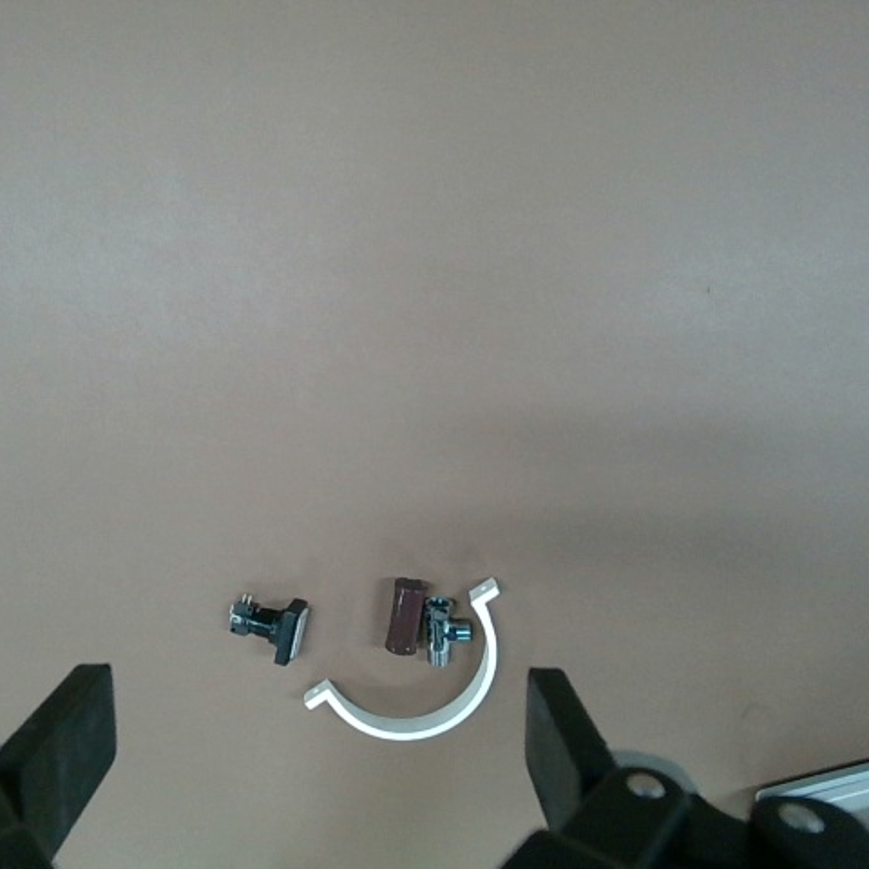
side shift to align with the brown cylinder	right: 4.7 centimetres
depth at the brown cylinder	60.0 centimetres
